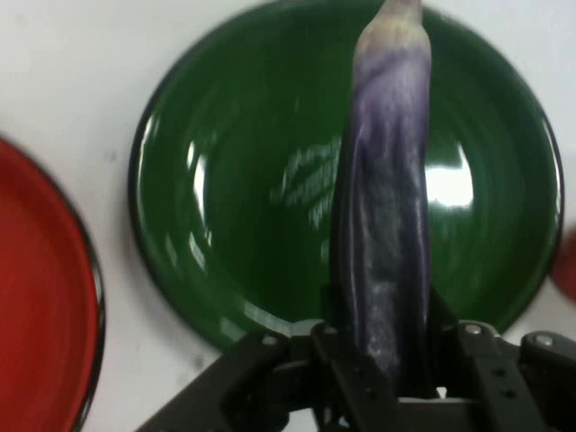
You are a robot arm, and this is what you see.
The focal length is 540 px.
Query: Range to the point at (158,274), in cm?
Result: 26.4 centimetres
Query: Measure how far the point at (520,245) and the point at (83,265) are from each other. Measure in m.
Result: 0.228 metres
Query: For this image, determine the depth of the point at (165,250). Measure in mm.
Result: 272 millimetres
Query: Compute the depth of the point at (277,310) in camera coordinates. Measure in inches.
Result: 11.4 inches
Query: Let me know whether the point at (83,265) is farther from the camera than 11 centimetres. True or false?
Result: True
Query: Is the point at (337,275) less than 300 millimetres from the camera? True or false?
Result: True
